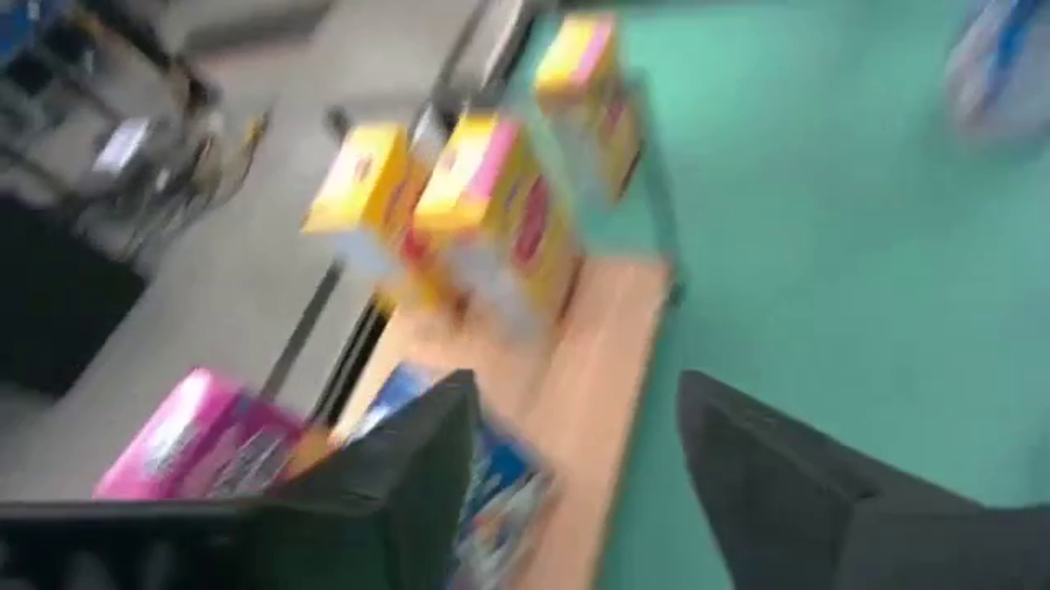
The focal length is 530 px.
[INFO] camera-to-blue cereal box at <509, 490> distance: 24.0cm
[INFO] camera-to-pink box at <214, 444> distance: 23.6cm
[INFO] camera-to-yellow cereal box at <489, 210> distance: 25.2cm
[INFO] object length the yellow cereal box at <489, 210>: 12.1cm
